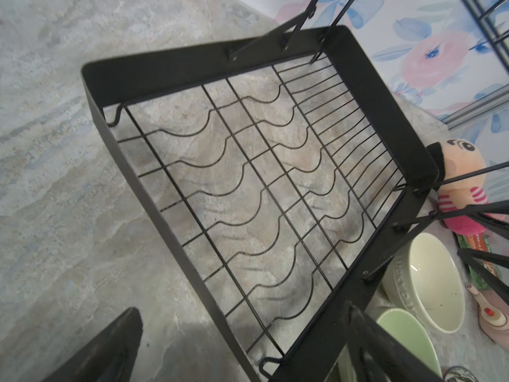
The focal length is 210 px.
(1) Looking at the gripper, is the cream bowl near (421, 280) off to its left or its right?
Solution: right
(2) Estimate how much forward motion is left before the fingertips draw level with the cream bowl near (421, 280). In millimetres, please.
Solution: approx. 163 millimetres
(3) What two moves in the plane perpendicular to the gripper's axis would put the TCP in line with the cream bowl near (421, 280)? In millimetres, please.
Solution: right: 260 millimetres, then down: 158 millimetres
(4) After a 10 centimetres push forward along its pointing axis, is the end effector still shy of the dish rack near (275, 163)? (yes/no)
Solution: yes
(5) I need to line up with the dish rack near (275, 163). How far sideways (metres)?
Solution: right: 0.041 metres
